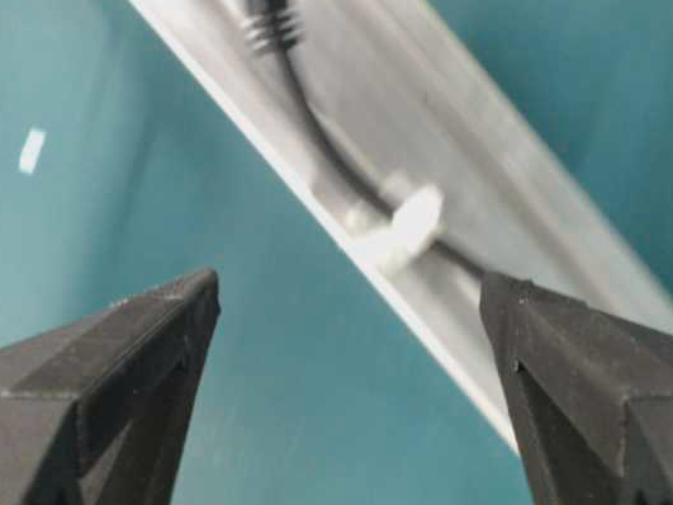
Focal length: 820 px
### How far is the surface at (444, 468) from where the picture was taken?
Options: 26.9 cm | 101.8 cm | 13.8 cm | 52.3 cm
26.9 cm

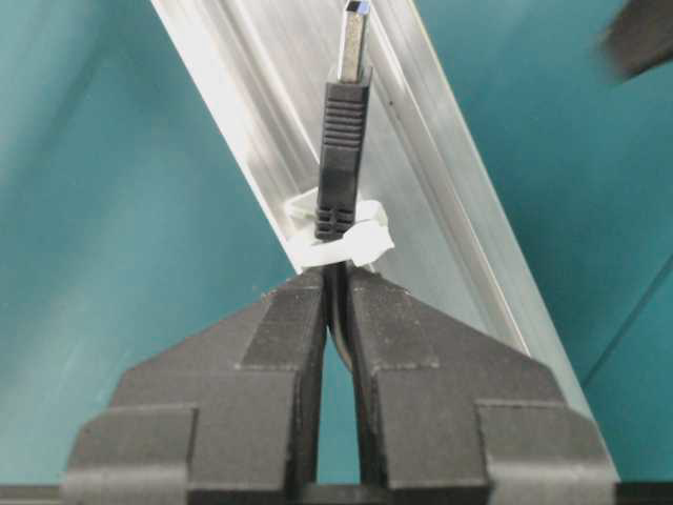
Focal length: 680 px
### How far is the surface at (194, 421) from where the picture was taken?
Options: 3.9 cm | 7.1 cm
7.1 cm

